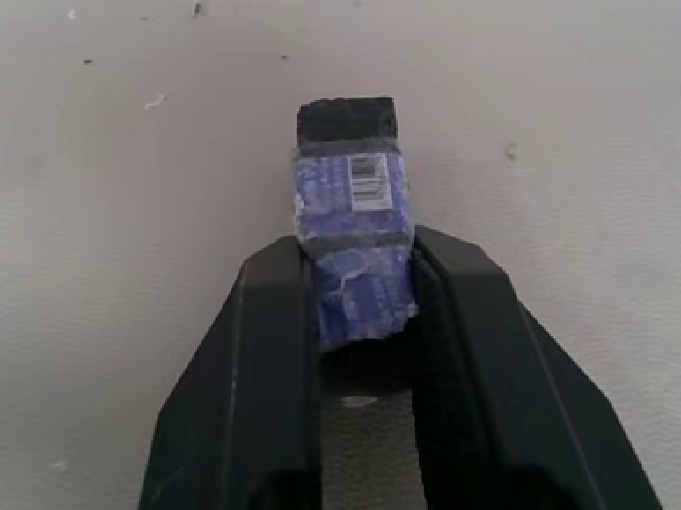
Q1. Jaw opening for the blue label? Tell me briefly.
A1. The width across the blue label works out to 12 mm.

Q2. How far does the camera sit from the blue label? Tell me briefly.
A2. The blue label is at a depth of 89 mm.

